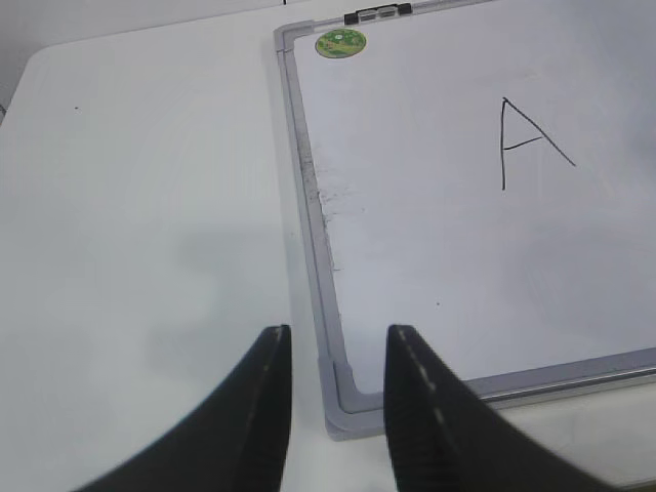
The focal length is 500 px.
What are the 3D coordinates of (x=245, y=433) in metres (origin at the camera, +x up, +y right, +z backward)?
(-0.030, -0.012, -0.074)

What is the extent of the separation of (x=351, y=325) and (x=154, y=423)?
0.437 feet

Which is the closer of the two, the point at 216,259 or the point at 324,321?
the point at 324,321

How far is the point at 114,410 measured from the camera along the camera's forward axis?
0.313 m

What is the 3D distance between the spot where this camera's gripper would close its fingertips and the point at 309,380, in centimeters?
20.1

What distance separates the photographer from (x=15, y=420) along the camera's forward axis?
315mm

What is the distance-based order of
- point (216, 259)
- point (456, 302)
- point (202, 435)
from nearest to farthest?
point (202, 435) < point (456, 302) < point (216, 259)

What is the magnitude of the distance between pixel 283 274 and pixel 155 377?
4.22 inches

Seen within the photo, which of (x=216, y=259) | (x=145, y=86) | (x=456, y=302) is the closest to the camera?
(x=456, y=302)

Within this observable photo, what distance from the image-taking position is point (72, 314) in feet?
1.182

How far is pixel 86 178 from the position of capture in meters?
0.447

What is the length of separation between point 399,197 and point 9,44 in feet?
1.705

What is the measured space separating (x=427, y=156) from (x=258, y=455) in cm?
36.5

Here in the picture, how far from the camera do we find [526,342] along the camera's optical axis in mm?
309

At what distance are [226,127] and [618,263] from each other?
0.338m

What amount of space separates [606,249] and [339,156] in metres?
0.211

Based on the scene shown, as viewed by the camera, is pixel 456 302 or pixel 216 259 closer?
pixel 456 302

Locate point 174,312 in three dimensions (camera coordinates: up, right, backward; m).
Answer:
(-0.058, -0.107, -0.352)

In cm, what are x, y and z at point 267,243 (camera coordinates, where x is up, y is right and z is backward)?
(-1.1, -4.6, -38.1)

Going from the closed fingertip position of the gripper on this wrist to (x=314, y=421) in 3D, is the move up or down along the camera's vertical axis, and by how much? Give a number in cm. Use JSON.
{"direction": "down", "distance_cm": 7.7}

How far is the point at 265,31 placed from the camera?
56.8 cm

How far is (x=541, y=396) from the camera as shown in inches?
11.42

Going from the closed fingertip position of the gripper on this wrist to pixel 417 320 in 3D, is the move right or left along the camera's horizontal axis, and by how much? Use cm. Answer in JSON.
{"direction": "right", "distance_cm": 5.5}

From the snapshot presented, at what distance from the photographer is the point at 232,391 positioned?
0.087m

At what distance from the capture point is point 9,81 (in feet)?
2.000

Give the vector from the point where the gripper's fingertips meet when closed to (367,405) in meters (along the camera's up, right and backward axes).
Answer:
(-0.067, 0.020, -0.173)

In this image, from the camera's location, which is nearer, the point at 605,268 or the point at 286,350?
the point at 286,350
